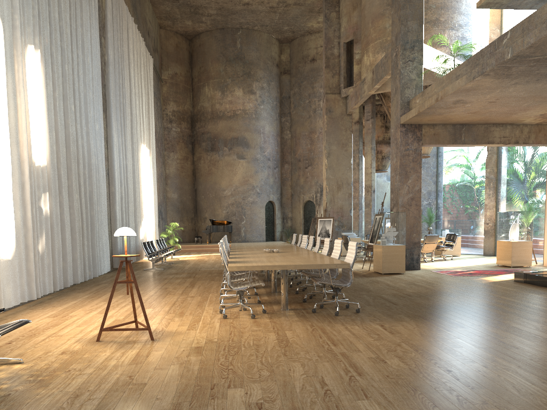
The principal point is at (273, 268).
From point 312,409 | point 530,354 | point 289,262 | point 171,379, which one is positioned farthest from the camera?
point 289,262

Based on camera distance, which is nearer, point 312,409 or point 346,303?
point 312,409

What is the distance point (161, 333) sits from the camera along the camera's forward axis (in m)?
5.66

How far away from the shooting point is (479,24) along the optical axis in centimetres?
1548

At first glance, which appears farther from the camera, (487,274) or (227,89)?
(227,89)

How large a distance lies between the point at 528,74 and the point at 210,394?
812cm

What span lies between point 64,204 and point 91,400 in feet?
22.6

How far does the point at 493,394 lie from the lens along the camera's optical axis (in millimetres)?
3498

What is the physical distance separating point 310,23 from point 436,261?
51.4 feet

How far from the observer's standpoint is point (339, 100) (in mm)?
18953

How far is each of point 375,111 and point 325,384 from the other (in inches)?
655

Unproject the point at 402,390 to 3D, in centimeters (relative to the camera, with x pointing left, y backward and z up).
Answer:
(-99, -361, -94)

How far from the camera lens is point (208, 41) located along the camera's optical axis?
81.8ft

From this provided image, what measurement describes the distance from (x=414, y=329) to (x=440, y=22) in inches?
511

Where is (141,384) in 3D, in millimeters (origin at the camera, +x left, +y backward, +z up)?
(1077, -3838, -951)

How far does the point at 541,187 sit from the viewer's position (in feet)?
110

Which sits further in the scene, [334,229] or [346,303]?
[334,229]

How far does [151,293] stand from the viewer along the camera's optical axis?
900cm

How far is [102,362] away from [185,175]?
22.6 m

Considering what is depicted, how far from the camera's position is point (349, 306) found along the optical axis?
727 centimetres

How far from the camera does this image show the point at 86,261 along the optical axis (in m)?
10.7

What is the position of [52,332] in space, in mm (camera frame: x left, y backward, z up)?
(2744, -5817, -792)

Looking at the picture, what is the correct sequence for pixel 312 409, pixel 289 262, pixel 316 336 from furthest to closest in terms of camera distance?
pixel 289 262 > pixel 316 336 > pixel 312 409
